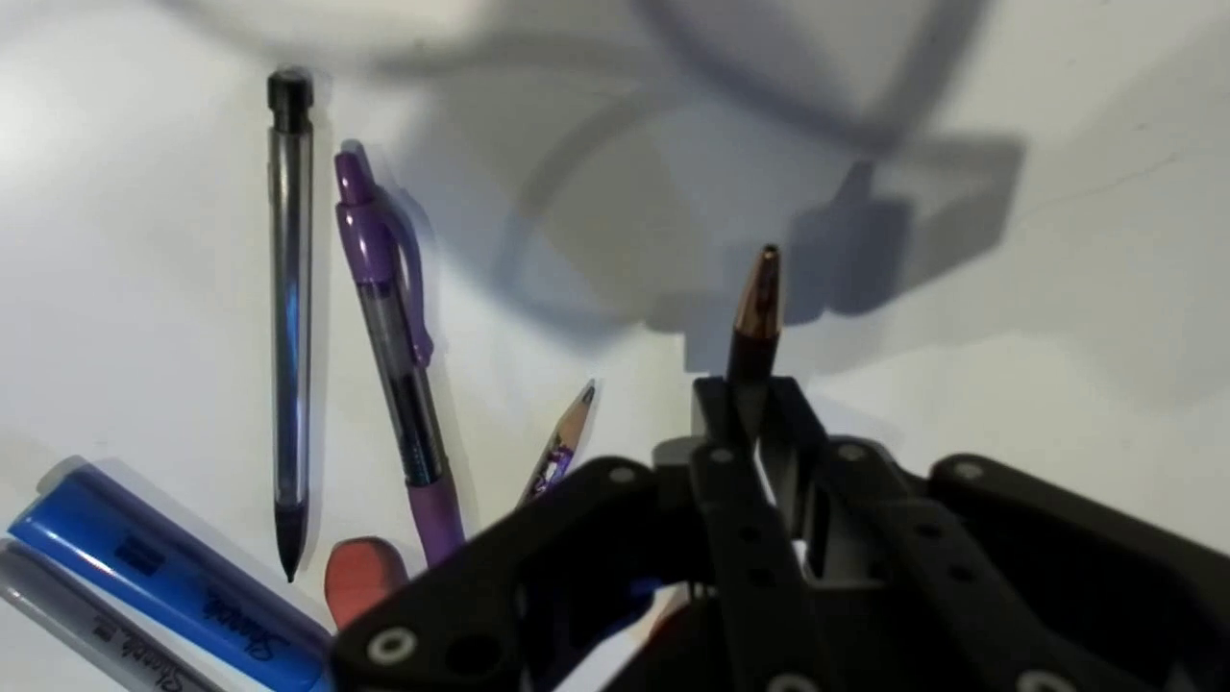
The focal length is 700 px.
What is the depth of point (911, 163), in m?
0.174
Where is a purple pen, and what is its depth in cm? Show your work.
Pixel: (390, 355)
Edge pixels: (374, 357), (430, 342)
Apparent span = √((430 - 374)² + (357 - 342)²) = 58 px
Real span ≈ 1.4 cm
Distance = focal length · real span / apparent span = 700 · 1.4 / 58 = 16.9 cm
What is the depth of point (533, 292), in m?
0.180
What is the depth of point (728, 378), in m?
0.164
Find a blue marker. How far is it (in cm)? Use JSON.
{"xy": [173, 576], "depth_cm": 19.5}
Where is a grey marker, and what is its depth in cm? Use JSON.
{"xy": [86, 614], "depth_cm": 20.6}
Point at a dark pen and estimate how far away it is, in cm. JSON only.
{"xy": [758, 328], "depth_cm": 15.5}
